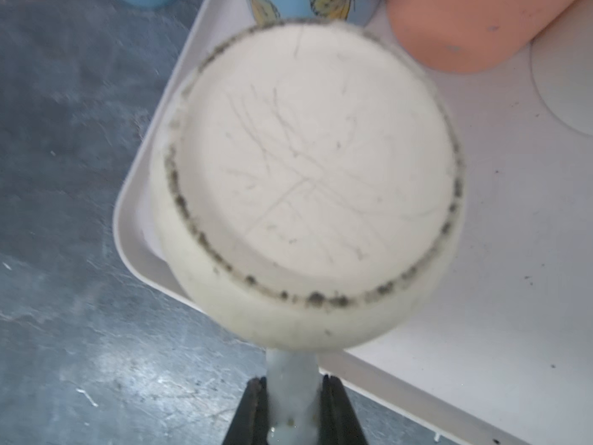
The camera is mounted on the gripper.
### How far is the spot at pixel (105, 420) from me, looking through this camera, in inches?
6.4

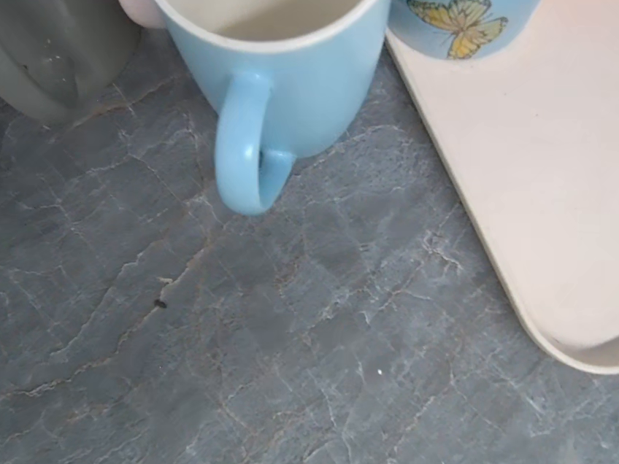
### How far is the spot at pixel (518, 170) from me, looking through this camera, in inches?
9.2

